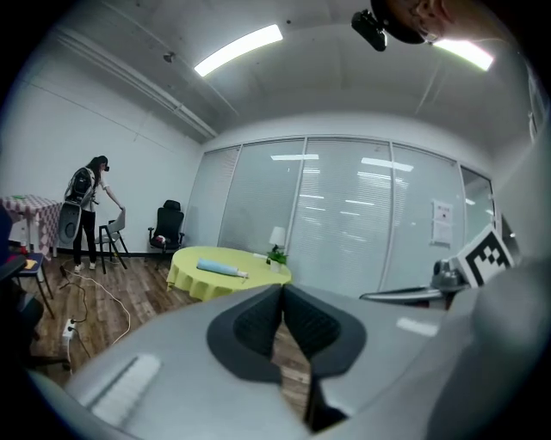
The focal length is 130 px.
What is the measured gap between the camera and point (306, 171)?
1.530m

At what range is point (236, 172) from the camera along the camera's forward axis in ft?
6.439

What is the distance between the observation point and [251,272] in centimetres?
88.4

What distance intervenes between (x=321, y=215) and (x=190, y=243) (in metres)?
2.294

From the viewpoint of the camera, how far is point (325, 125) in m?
1.513

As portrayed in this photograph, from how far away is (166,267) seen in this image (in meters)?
1.776

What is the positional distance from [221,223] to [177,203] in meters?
1.240

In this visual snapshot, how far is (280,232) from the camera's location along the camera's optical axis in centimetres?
125.8

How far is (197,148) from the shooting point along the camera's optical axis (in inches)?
96.83

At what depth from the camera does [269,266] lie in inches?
44.60

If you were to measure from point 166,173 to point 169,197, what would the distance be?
47.5 cm

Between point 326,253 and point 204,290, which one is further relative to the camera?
point 326,253

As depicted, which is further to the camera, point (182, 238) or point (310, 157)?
point (182, 238)

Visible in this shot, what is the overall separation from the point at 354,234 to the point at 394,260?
0.523 meters

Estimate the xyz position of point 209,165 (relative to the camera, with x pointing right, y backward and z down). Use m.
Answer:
(-1.336, -2.286, -1.068)

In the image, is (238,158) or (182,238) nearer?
(238,158)

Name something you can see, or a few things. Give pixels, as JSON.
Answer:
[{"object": "glass wall", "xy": [344, 184]}, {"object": "ceiling strip", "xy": [238, 50]}]

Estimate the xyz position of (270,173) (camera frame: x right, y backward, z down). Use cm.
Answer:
(-9.1, -171.8, -63.5)
